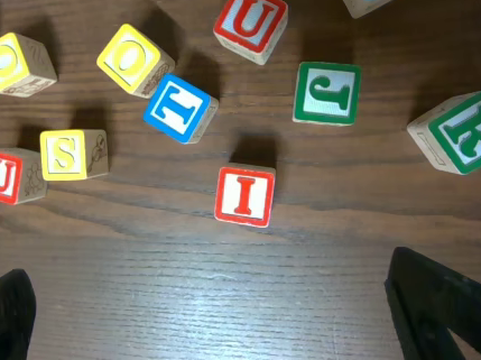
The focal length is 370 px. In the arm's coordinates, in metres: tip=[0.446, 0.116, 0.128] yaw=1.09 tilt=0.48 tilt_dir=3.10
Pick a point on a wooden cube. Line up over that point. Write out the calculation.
Wooden cube: pixel (16, 62)
Going straight down, the gripper lands at: (240, 221)
Gap right in the picture ≈ -0.138 m
Gap up in the picture ≈ 0.092 m
Picture right, in the arm's axes = (cos(yaw), sin(yaw)) = (cos(1.09), sin(1.09)) = (0.462, 0.887)
Picture up, in the arm's axes = (-sin(yaw), cos(yaw)) = (-0.887, 0.462)
Move = gap right × picture right + gap up × picture up = -0.138 × (0.462, 0.887) + 0.092 × (-0.887, 0.462) = (-0.145, -0.080) m
New position = tip + move = (0.446, 0.116) + (-0.145, -0.080) = (0.301, 0.036) m
Distance to move = √((-0.145)² + (-0.080)²) = 0.166 m
Lined up before the move (within 0.02 m)? 0.166 ≥ 0.02, so no
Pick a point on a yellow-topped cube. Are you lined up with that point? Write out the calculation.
Yellow-topped cube: pixel (132, 61)
Going straight down, the gripper lands at: (240, 221)
Gap right in the picture ≈ -0.062 m
Gap up in the picture ≈ 0.088 m
Picture right, in the arm's axes = (cos(yaw), sin(yaw)) = (cos(1.09), sin(1.09)) = (0.462, 0.887)
Picture up, in the arm's axes = (-sin(yaw), cos(yaw)) = (-0.887, 0.462)
Move = gap right × picture right + gap up × picture up = -0.062 × (0.462, 0.887) + 0.088 × (-0.887, 0.462) = (-0.107, -0.014) m
New position = tip + move = (0.446, 0.116) + (-0.107, -0.014) = (0.339, 0.102) m
Distance to move = √((-0.107)² + (-0.014)²) = 0.108 m
Lined up (within 0.02 m)? 0.108 ≥ 0.02, so no
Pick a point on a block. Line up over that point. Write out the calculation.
Block: pixel (464, 135)
Going straight down, the gripper lands at: (240, 221)
Gap right in the picture ≈ 0.106 m
Gap up in the picture ≈ 0.046 m
Picture right, in the arm's axes = (cos(yaw), sin(yaw)) = (cos(1.09), sin(1.09)) = (0.462, 0.887)
Picture up, in the arm's axes = (-sin(yaw), cos(yaw)) = (-0.887, 0.462)
Move = gap right × picture right + gap up × picture up = 0.106 × (0.462, 0.887) + 0.046 × (-0.887, 0.462) = (0.008, 0.115) m
New position = tip + move = (0.446, 0.116) + (0.008, 0.115) = (0.454, 0.231) m
Distance to move = √(0.008² + 0.115²) = 0.115 m
Lined up before the move (within 0.02 m)? 0.115 ≥ 0.02, so no
